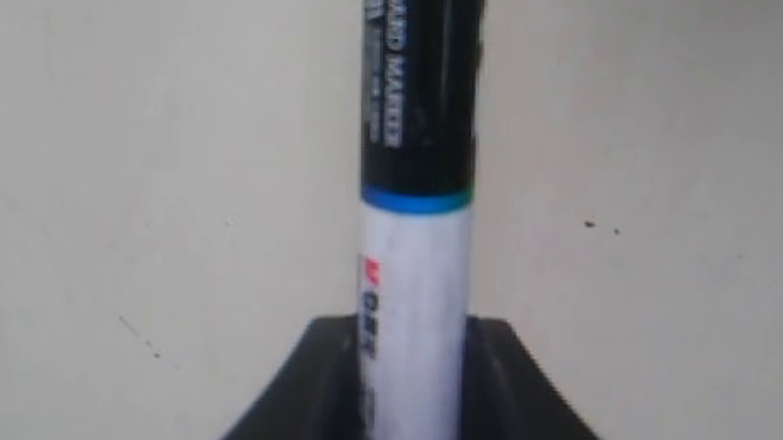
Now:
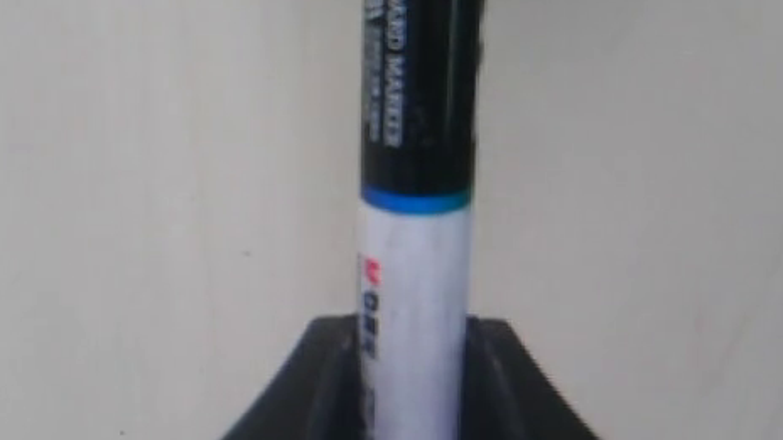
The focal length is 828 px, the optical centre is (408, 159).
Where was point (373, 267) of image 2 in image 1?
moved
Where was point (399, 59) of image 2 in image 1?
moved
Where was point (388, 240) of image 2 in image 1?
moved
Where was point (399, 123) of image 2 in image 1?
moved
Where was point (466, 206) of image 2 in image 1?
moved
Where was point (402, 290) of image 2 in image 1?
moved
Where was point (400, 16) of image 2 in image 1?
moved
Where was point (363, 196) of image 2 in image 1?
moved
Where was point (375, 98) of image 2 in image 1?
moved
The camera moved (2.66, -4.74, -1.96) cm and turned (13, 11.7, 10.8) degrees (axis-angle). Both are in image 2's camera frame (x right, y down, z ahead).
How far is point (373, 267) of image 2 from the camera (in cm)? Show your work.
In image 1: it moved, so can't triangulate
Depth by eye ≈ 10.0 cm
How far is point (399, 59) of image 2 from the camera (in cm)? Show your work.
In image 1: it moved, so can't triangulate
Depth by eye ≈ 8.9 cm
